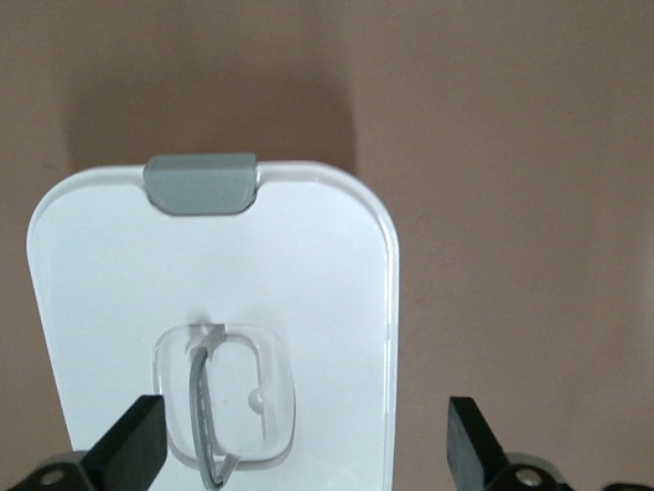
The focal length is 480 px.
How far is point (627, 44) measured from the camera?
0.39m

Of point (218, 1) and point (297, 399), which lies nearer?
point (297, 399)

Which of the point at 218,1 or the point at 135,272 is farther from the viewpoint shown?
the point at 218,1

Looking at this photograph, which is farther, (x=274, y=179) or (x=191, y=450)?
(x=191, y=450)

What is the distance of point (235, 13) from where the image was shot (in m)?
0.39

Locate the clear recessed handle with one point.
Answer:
[223,398]

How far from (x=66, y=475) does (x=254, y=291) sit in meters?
0.20

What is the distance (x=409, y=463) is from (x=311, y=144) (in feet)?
1.21

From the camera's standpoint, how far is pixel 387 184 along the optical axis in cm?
43.4

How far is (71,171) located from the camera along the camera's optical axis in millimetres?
431

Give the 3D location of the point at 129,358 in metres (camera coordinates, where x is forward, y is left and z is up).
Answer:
(0.330, 0.135, -0.077)

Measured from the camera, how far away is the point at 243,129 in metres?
0.42

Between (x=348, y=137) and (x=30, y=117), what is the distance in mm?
276

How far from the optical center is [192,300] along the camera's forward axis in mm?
312

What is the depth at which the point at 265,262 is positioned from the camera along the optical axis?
300mm

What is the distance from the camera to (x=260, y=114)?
0.41 metres

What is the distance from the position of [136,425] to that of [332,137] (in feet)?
1.08

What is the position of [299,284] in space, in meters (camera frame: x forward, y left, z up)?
(0.305, 0.018, -0.025)
